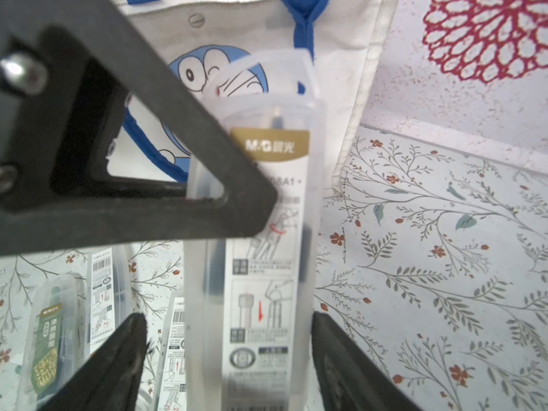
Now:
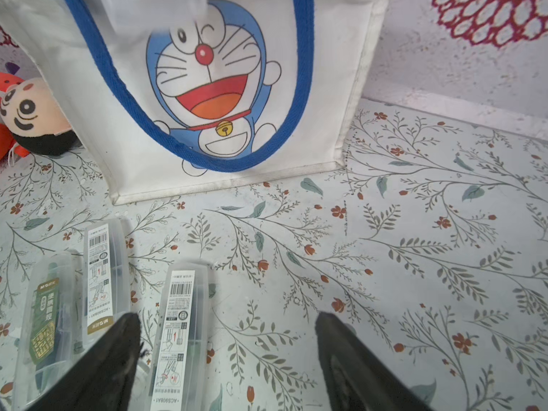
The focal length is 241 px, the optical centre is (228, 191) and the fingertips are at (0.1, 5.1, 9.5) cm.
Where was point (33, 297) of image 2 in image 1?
[35, 322]
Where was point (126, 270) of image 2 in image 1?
[129, 295]
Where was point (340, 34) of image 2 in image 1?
[337, 75]
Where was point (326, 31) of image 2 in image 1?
[324, 72]
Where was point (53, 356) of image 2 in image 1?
[55, 385]
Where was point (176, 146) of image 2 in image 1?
[180, 175]
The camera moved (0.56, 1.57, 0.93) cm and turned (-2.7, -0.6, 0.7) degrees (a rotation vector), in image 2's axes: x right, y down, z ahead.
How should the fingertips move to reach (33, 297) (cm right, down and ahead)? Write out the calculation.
In image 1: (35, 322)
Lens distortion: small, but non-square pixels can throw off triangulation
Depth ≈ 24.6 cm
Right of the camera ≈ -20.0 cm
Down from the camera ≈ 10.2 cm
Offset = (right, down, depth) − fingertips = (-20.0, 10.2, 24.6) − (0.1, 5.1, 9.5) = (-20.1, 5.1, 15.1) cm
Between the fingers? no
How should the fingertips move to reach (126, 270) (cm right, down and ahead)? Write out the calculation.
In image 1: (129, 295)
Lens distortion: small, but non-square pixels can throw off triangulation
Depth ≈ 26.2 cm
Right of the camera ≈ -11.1 cm
Down from the camera ≈ 8.0 cm
Offset = (right, down, depth) − fingertips = (-11.1, 8.0, 26.2) − (0.1, 5.1, 9.5) = (-11.2, 2.9, 16.7) cm
Between the fingers? no
